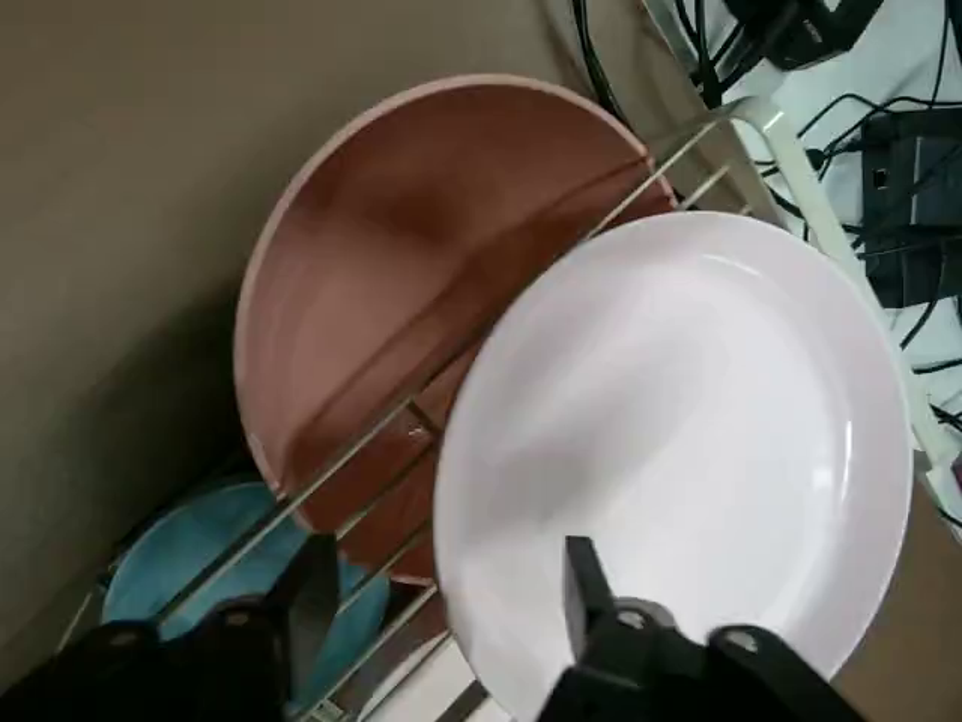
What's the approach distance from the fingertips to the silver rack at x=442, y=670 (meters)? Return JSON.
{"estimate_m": 0.188}
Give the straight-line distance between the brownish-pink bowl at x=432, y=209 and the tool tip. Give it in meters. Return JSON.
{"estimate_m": 0.192}
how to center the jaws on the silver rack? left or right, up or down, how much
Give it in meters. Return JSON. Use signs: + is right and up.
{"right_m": -0.021, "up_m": -0.163}
